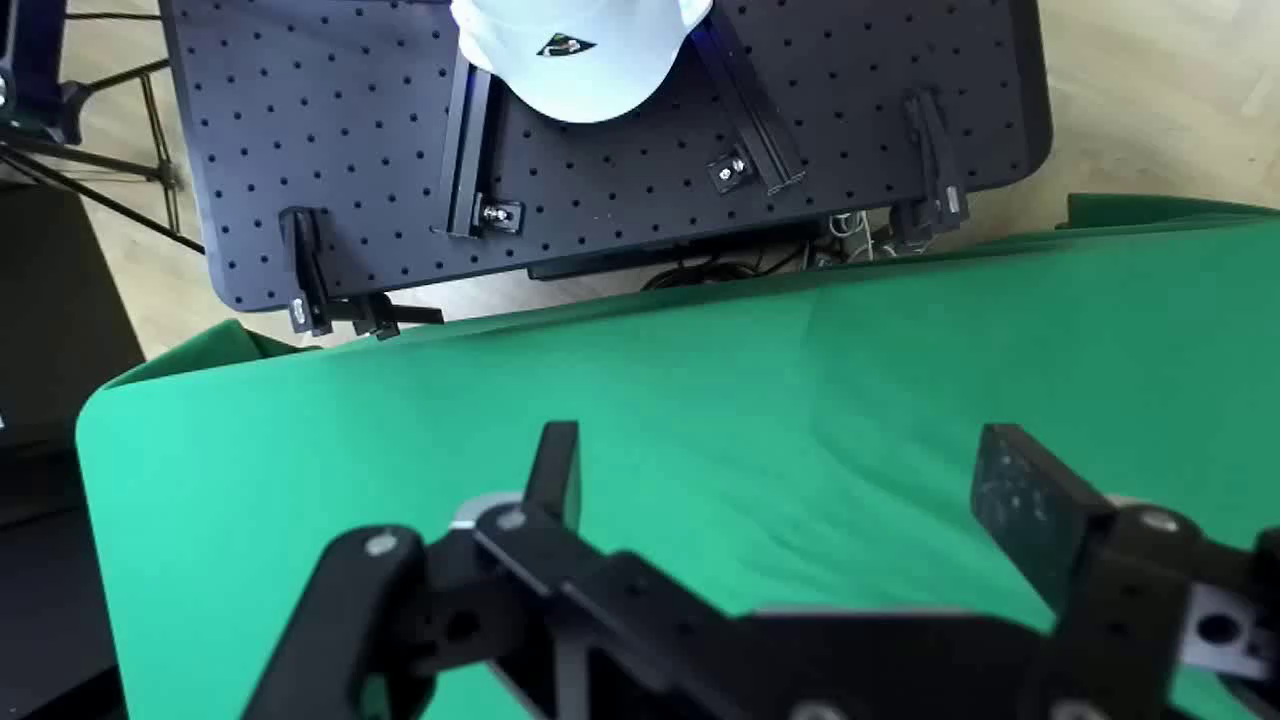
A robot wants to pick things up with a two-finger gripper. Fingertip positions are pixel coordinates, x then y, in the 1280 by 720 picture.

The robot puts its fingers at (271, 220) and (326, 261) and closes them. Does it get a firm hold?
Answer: No

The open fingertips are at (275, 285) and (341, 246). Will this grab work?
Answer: Yes

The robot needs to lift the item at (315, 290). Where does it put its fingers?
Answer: [[277, 283], [342, 262]]

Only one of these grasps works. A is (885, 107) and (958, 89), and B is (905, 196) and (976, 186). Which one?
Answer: B

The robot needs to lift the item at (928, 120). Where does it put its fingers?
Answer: [[905, 167], [961, 153]]

